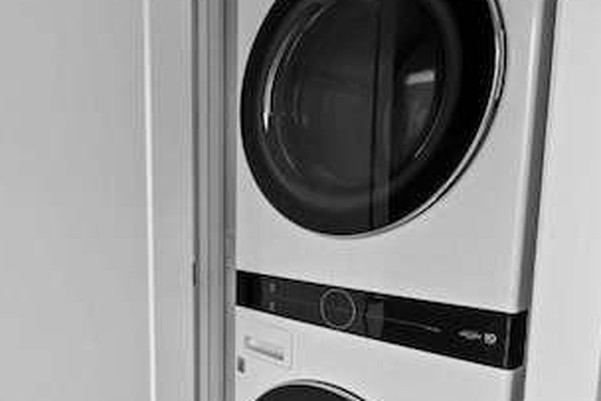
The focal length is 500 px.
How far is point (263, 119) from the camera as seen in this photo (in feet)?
3.96

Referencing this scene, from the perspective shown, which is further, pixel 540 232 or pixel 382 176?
pixel 382 176

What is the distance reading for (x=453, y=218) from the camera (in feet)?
3.05

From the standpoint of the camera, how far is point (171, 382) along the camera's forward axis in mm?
1238

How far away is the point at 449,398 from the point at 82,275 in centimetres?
79

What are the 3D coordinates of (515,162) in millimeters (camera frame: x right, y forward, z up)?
(304, 880, 47)

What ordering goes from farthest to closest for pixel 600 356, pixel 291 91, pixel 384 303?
pixel 291 91 → pixel 384 303 → pixel 600 356

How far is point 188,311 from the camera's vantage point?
1.29 m

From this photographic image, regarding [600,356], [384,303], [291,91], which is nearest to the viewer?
[600,356]

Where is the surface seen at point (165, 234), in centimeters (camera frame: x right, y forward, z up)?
(-35, 123, -9)

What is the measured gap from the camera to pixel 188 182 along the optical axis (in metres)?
1.29

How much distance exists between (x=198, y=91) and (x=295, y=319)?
650 mm

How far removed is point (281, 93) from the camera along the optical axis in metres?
1.19

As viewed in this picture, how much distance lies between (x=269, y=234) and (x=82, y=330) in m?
0.50

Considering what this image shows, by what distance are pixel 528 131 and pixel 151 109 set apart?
0.77 metres

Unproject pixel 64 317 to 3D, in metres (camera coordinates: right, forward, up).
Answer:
(-0.54, 1.04, -0.27)

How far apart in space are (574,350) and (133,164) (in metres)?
0.92

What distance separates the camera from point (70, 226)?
3.47 ft

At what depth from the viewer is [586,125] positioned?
833mm

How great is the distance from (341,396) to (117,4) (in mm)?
998

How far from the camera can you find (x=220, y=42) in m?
1.44

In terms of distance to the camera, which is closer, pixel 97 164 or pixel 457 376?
pixel 457 376
